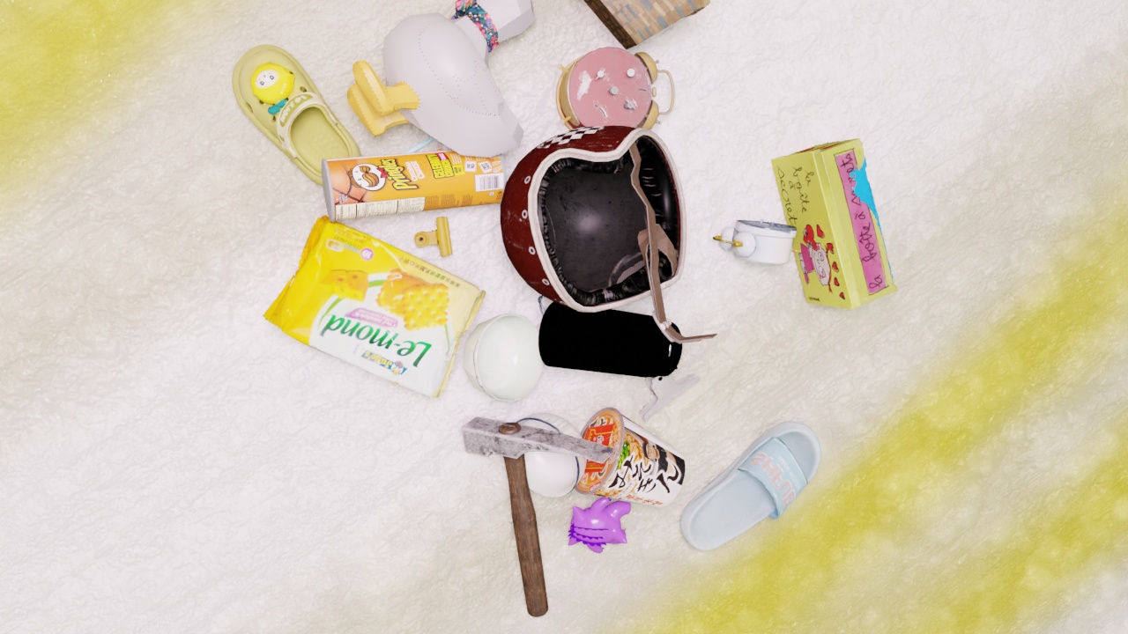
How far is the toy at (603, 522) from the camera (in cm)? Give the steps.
Edges: (568, 535), (626, 535)
Real size across the view ≈ 8.1 cm
Apparent size = 626 − 568 = 58 px
Focal length ≈ 810 px
Depth = focal length × real size ÷ apparent size = 810 × 8.1 ÷ 58 = 113.1 cm
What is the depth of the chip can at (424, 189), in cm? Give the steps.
Edges: (324, 192), (505, 176)
Real size across the view ≈ 22.6 cm
Apparent size = √((505 − 324)² + (192 − 176)²) = 182 px
Depth = focal length × real size ÷ apparent size = 810 × 22.6 ÷ 182 = 100.6 cm
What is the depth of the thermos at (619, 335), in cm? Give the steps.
Edges: (539, 332), (681, 350)
Real size across the view ≈ 19.3 cm
Apparent size = √((681 − 539)² + (350 − 332)²) = 143 px
Depth = focal length × real size ÷ apparent size = 810 × 19.3 ÷ 143 = 109.3 cm
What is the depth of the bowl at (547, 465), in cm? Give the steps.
Edges: (550, 413), (550, 498)
Real size across the view ≈ 11.6 cm
Apparent size = 498 − 413 = 85 px
Depth = focal length × real size ÷ apparent size = 810 × 11.6 ÷ 85 = 110.5 cm
